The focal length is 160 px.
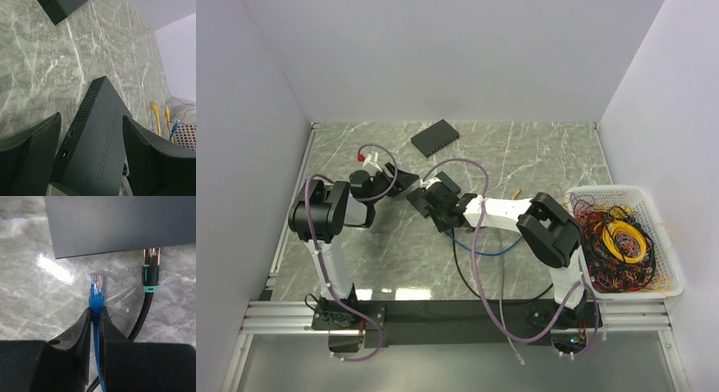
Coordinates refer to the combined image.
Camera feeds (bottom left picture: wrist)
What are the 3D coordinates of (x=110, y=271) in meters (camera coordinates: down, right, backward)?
(-0.020, 0.011, -0.140)

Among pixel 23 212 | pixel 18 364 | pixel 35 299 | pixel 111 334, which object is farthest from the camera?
pixel 35 299

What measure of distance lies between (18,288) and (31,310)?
0.95 inches

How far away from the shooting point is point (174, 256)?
13.2 cm

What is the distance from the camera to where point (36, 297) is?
0.15 metres

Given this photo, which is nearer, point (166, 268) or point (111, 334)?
point (111, 334)

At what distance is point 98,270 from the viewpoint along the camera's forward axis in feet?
0.46

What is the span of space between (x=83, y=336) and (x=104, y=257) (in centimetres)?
7.5

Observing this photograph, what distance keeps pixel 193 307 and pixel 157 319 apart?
0.110 ft

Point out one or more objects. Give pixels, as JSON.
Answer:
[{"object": "thin blue cable", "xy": [95, 303]}, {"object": "thin black cable", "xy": [144, 310]}]

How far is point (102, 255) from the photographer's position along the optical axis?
0.14 m

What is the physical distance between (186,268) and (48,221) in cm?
11.5

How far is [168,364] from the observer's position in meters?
0.03

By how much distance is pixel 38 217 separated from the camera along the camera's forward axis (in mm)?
131

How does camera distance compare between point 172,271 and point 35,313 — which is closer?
point 172,271

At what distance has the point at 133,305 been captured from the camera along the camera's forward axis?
147 millimetres

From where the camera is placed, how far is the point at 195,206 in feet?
0.32

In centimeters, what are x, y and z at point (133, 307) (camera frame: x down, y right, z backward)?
(1.2, 3.3, -14.7)
